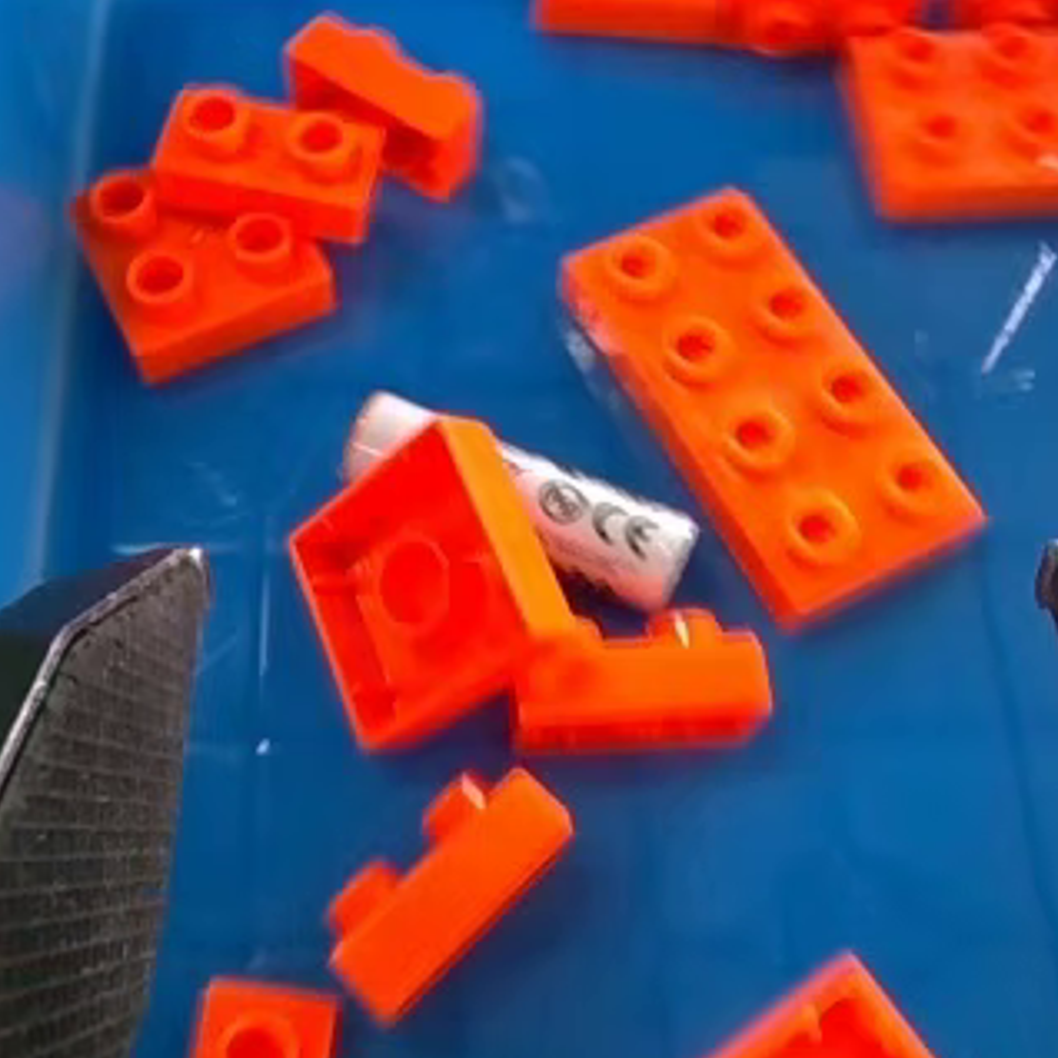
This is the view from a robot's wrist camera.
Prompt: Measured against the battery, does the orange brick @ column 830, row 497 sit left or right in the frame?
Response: Right.

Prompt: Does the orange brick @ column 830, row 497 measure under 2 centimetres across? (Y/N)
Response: N.

